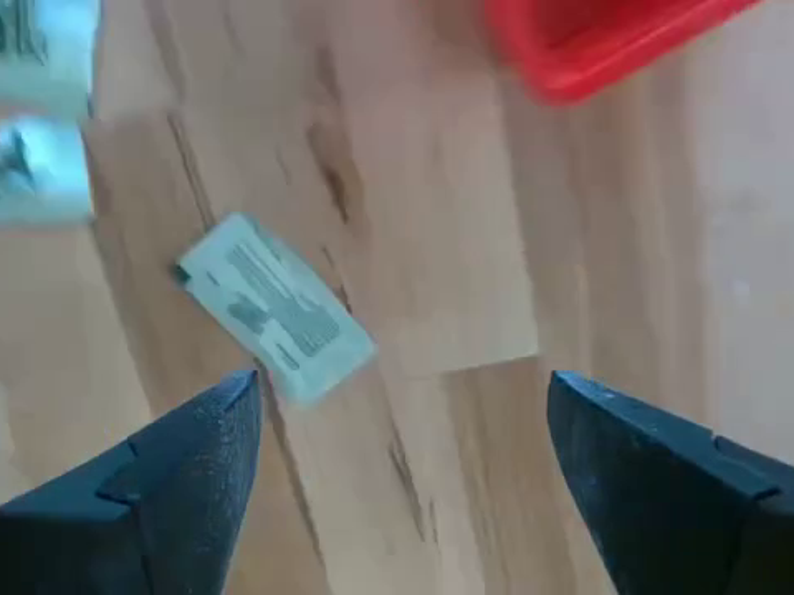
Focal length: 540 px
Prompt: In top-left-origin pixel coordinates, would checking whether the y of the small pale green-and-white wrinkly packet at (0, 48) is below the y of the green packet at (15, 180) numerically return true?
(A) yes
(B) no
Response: A

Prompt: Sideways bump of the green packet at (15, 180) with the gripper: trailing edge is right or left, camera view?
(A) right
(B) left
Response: A

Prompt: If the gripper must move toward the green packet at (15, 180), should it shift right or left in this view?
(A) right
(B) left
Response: B

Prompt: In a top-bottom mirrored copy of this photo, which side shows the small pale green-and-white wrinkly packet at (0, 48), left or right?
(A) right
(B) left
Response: B

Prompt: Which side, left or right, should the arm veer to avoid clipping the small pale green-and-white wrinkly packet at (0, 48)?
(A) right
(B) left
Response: A

